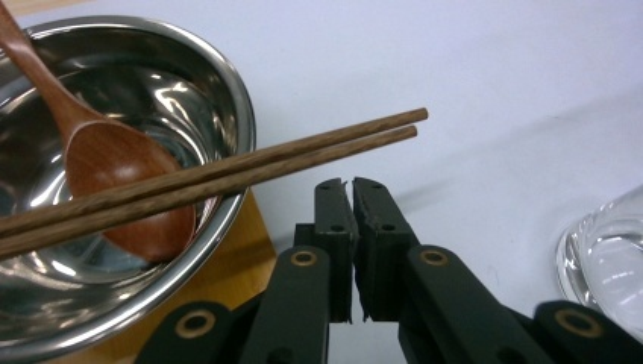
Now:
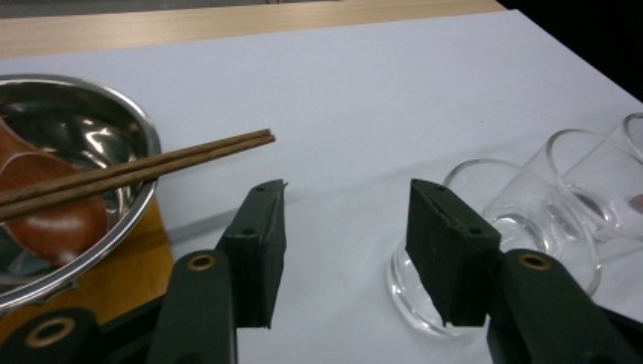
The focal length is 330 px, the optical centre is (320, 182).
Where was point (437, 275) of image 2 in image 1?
on the gripper
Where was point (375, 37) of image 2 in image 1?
out of view
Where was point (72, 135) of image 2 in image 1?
[139, 94]
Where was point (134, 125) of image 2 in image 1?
[213, 76]
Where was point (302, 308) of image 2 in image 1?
hidden
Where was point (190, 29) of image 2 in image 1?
out of view
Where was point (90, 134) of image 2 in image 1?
[160, 91]
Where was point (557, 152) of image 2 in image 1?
out of view
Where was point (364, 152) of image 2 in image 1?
[502, 94]
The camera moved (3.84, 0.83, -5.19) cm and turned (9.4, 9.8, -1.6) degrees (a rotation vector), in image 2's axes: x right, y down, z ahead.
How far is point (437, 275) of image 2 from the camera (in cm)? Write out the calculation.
In image 1: it moves with the camera, so can't triangulate
Depth ≈ 8.2 cm
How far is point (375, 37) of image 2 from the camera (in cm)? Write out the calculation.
In image 1: out of view, so can't triangulate
Depth ≈ 37.4 cm
